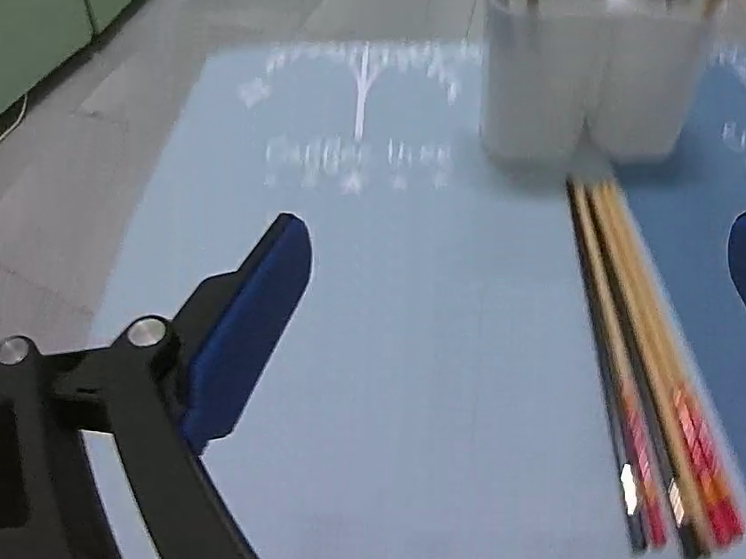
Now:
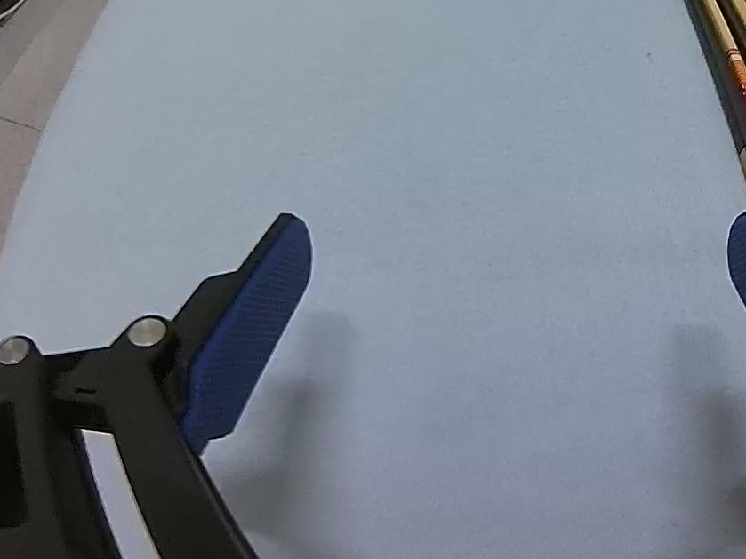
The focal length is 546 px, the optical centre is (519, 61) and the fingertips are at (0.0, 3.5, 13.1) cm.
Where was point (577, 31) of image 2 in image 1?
[495, 369]
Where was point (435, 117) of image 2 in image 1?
[378, 447]
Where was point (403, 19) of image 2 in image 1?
[353, 354]
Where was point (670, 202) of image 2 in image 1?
[556, 512]
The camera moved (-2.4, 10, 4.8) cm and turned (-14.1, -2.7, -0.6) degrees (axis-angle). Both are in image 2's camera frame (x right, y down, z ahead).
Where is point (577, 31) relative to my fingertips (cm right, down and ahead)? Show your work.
Same point in image 1: (495, 369)
Lens distortion: too large to triangulate
Depth by eye ≈ 21.6 cm
Right of the camera = (x - centre x) × depth / focal length = (577 - 519) × 21.6 / 546 = 2.3 cm
Down from the camera = (y - centre y) × depth / focal length = (31 - 61) × 21.6 / 546 = -1.2 cm
Offset = (right, down, depth) - fingertips = (2.3, -1.2, 21.6) - (0.0, 3.5, 13.1) = (2.3, -4.7, 8.5) cm
Between the fingers? no
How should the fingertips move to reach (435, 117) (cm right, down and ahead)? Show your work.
Same point in image 1: (378, 447)
Lens distortion: too large to triangulate
Depth by eye ≈ 18.2 cm
Right of the camera = (x - centre x) × depth / focal length = (435 - 519) × 18.2 / 546 = -2.8 cm
Down from the camera = (y - centre y) × depth / focal length = (117 - 61) × 18.2 / 546 = 1.9 cm
Offset = (right, down, depth) - fingertips = (-2.8, 1.9, 18.2) - (0.0, 3.5, 13.1) = (-2.8, -1.6, 5.1) cm
Between the fingers? no
